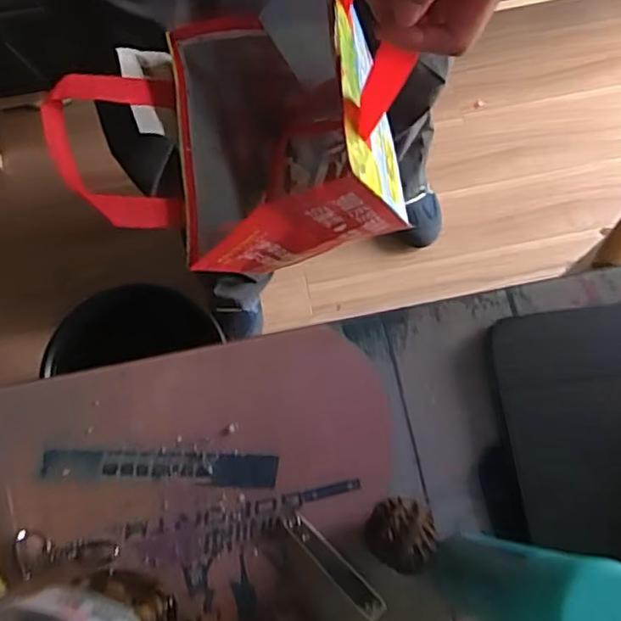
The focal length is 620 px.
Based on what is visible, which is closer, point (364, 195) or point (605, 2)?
point (364, 195)

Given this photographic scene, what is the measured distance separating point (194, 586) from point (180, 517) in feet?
0.14

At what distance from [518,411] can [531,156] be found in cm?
105.6

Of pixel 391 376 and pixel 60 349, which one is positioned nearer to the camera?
pixel 391 376

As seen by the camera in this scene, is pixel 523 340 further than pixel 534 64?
No

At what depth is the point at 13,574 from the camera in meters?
0.38

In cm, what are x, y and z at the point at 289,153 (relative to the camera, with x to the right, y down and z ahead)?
(-2.6, -19.3, 75.6)

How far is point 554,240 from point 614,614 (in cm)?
112.0

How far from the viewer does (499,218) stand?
49.13 inches

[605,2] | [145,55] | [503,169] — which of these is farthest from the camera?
[605,2]

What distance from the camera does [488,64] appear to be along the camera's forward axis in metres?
1.38

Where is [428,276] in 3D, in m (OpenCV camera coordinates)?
(0.233, -0.068, 1.214)

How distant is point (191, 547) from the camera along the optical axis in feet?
1.27

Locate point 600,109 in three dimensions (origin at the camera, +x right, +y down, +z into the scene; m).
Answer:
(0.644, -0.448, 1.368)

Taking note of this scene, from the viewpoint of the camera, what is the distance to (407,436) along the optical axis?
406 mm

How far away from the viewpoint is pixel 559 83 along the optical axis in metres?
1.40

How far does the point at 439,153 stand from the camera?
1267mm

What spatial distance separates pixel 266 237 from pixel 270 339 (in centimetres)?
12.7

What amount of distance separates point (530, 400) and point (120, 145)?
0.63 metres

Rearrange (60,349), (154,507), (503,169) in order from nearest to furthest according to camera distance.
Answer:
1. (154,507)
2. (60,349)
3. (503,169)

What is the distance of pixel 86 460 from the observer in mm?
401

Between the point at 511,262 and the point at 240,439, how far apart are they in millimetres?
946

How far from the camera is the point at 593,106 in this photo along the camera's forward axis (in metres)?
1.37
